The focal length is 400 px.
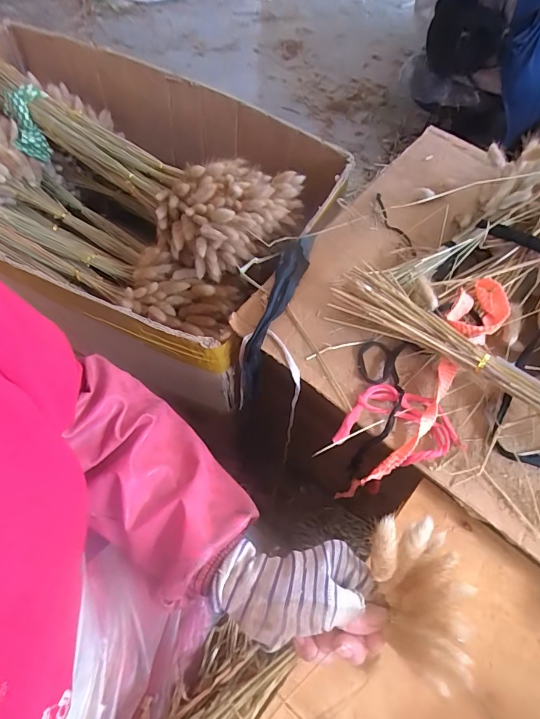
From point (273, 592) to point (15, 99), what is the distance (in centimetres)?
81.6

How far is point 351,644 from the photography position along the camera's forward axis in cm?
28.0

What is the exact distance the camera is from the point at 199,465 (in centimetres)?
34.3

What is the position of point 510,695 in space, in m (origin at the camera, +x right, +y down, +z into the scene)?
(0.196, 0.274, 0.326)

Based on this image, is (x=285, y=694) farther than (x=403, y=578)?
Yes

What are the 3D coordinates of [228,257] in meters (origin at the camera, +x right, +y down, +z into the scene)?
(-0.053, -0.131, 0.512)

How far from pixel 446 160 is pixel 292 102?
3.944 ft

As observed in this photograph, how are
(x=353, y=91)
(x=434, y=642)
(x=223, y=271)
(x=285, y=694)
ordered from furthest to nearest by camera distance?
(x=353, y=91) > (x=223, y=271) > (x=285, y=694) > (x=434, y=642)

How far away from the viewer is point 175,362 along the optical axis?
52.4 centimetres

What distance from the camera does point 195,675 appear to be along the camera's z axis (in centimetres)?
35.6

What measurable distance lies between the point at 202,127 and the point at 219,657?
2.901 feet

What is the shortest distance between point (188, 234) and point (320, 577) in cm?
42.3

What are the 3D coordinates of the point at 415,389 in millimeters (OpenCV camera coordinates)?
(152, 31, 416)

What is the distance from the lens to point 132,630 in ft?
1.035

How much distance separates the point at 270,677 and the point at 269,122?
0.739 m

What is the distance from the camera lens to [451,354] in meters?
0.387

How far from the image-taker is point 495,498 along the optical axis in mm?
371

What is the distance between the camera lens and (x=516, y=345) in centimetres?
41.9

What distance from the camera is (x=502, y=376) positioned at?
369 mm

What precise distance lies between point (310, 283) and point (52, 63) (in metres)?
0.777

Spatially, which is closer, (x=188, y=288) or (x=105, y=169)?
(x=188, y=288)

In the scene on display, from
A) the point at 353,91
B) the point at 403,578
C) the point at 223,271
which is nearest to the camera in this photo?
the point at 403,578
